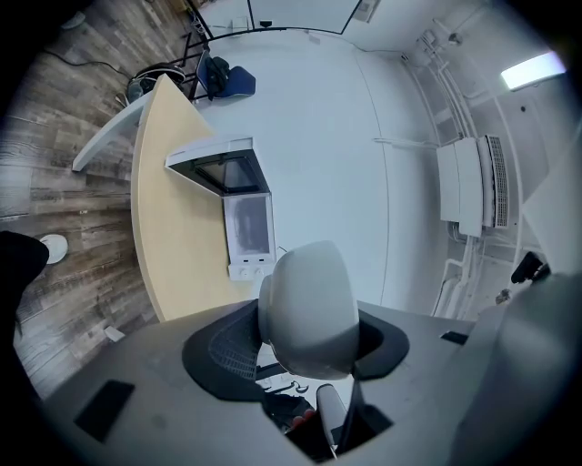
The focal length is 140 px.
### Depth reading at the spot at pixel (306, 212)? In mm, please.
1174 mm

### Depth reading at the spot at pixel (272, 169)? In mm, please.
1106 mm

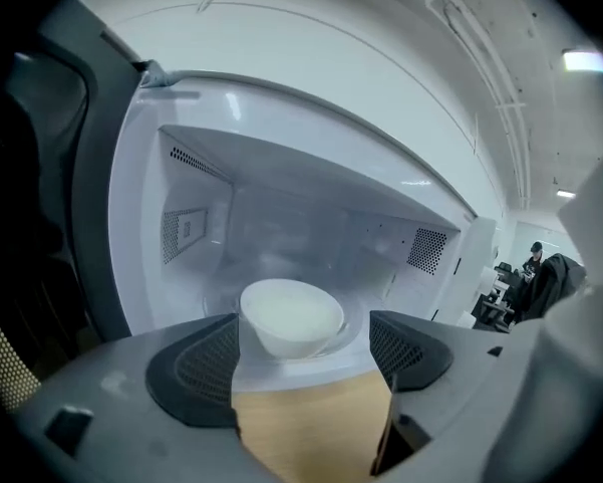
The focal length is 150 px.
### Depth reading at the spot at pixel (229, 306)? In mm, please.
177 mm

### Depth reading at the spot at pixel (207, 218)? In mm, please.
226 mm

